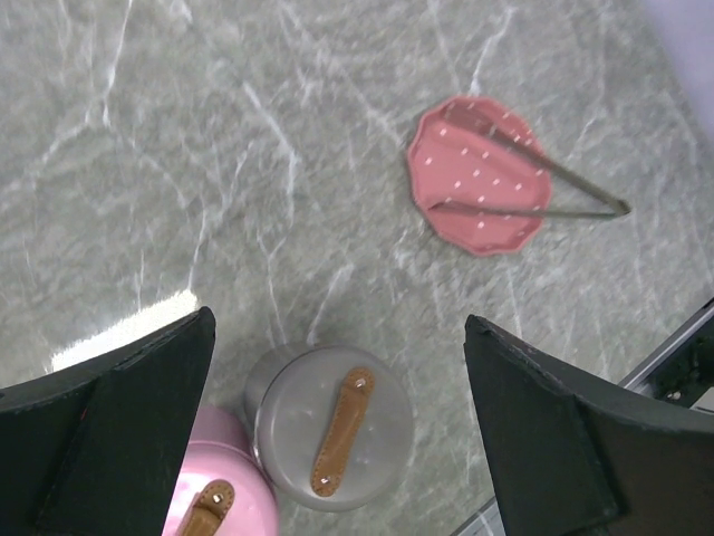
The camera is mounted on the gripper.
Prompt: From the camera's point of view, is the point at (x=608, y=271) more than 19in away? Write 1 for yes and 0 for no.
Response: 1

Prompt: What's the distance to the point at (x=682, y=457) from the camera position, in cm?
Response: 5.0cm

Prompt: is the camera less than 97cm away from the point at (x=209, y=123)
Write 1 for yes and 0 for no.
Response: 1

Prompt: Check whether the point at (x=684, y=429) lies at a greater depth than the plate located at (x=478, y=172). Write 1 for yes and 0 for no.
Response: 0

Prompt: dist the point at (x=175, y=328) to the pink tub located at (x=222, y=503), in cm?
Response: 18.1cm

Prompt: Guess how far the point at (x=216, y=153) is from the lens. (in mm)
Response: 446mm

